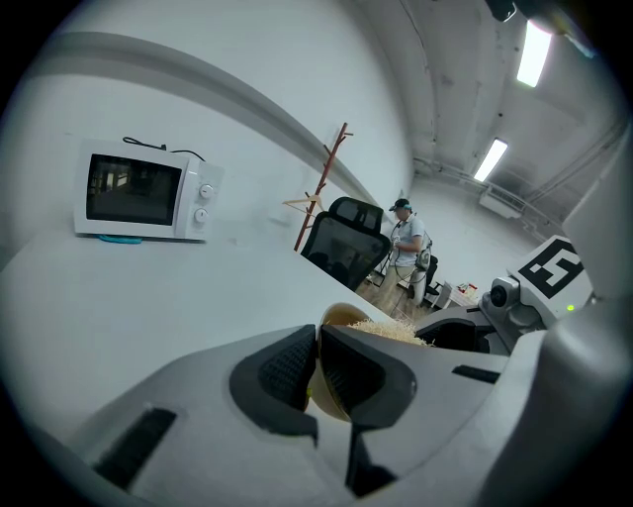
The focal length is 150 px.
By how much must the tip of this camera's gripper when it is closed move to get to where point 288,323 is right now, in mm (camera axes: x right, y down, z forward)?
(-66, 93, 179)

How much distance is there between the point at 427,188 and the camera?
10.513ft

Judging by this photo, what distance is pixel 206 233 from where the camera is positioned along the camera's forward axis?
417mm

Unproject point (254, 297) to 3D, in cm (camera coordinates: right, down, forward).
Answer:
(-14.1, 10.3, 32.0)

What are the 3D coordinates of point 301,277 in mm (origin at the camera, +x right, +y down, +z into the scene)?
(-52, 86, 504)

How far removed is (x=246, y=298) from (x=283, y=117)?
107.1 centimetres

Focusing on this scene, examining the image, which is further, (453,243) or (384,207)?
(453,243)

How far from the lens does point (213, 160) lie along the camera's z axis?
2.184 ft

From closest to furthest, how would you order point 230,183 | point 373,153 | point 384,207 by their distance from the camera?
point 230,183 → point 373,153 → point 384,207

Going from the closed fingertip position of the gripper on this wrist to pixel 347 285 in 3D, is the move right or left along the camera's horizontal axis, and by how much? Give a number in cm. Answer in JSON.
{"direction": "right", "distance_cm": 17.0}

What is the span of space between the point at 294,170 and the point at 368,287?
2465mm

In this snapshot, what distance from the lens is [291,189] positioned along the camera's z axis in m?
1.165

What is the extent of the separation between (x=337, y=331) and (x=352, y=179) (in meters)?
1.794

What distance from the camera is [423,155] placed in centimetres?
246.5

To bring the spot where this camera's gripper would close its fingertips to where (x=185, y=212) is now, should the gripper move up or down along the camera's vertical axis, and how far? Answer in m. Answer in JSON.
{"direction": "up", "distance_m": 0.168}

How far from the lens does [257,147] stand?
0.810 metres

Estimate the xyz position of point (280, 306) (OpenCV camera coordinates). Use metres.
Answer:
(-0.083, 0.124, 0.329)

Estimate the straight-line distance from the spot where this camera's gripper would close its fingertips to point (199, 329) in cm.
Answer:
22.3

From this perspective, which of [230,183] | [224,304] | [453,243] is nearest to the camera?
[224,304]

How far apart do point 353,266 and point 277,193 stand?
0.786m

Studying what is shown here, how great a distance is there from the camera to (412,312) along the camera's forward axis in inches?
91.69

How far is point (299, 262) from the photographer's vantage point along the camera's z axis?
61.9cm

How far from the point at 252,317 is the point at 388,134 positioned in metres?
2.432

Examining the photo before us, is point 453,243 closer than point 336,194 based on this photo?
No

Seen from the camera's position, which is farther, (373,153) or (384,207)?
(384,207)

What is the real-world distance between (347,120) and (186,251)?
1.493 m

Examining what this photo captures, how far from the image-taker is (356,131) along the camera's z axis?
3.878ft
